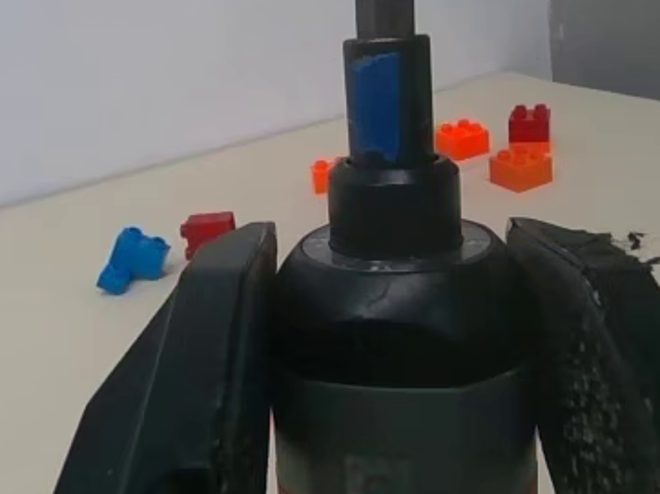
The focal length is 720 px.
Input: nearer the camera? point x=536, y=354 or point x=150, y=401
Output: point x=150, y=401
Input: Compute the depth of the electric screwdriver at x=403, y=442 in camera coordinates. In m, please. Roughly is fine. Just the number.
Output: 0.08
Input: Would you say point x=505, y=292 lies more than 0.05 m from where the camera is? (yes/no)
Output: yes
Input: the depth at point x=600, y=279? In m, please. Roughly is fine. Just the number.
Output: 0.07
